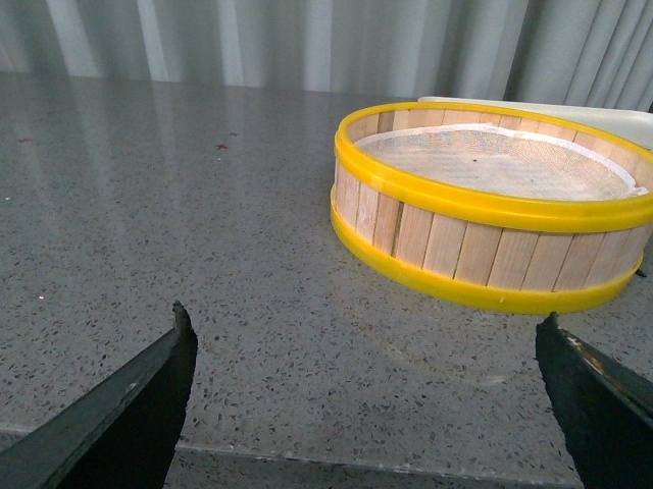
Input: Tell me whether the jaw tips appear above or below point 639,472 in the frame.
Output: above
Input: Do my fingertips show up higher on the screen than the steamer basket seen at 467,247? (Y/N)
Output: N
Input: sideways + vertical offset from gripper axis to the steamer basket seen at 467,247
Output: right: 2.6 in, down: 1.4 in
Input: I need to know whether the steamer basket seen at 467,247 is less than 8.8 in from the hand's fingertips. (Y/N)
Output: Y
